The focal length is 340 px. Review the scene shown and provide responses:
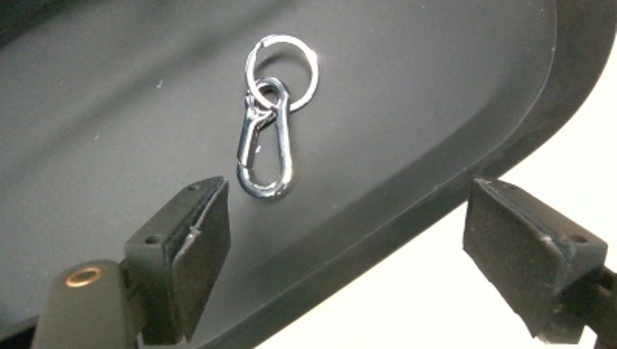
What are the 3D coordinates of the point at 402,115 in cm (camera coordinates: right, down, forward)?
(4.2, -2.6, 14.9)

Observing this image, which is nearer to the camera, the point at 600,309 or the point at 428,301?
the point at 600,309

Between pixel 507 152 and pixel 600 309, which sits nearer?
pixel 600 309

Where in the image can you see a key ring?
[315,72]

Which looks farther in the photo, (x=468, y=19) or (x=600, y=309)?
(x=468, y=19)

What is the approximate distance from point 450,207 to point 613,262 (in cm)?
8.6

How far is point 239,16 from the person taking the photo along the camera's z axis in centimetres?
14.5

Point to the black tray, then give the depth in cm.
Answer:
(103, 106), 14.0 cm

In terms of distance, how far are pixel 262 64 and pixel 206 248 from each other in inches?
3.58

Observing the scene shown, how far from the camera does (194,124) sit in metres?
0.142

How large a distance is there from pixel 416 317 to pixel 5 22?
20.9cm

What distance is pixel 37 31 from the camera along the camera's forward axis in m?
0.138

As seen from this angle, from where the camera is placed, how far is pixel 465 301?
0.150 m

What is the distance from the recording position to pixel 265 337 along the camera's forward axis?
14.1 centimetres

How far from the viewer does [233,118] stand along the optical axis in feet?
0.470

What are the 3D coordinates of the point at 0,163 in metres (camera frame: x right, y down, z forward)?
(-0.123, -0.004, 0.136)

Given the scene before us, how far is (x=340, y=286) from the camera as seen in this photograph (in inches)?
5.70

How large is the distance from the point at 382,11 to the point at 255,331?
5.89 inches

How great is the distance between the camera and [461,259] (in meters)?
0.150
